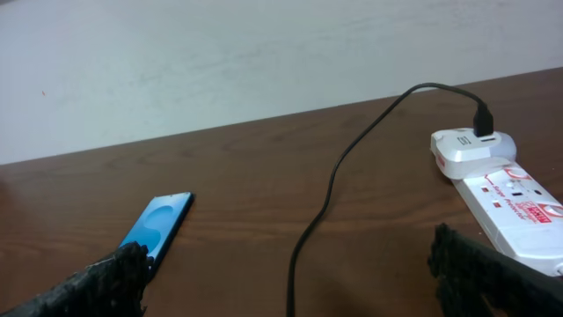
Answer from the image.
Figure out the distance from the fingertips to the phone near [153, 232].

0.339 metres.

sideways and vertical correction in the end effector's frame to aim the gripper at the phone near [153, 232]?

Left 0.170 metres, then down 0.179 metres.

